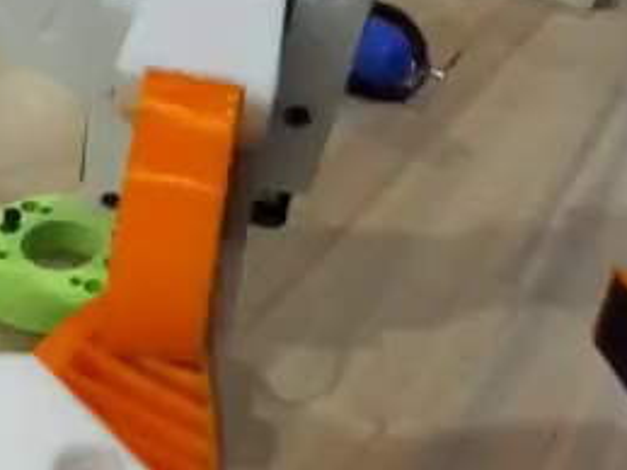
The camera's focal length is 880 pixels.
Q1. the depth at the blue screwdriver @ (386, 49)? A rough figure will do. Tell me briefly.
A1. About 24 inches from the camera.

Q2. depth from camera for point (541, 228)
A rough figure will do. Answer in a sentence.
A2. It's 21 inches away.

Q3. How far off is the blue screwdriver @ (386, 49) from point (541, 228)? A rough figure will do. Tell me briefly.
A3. 7 inches or so.

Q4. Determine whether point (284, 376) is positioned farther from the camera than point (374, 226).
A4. No.

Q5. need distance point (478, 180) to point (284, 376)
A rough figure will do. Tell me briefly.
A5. Roughly 9 inches in a straight line.

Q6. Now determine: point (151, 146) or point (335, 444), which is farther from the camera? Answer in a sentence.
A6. I think point (335, 444).

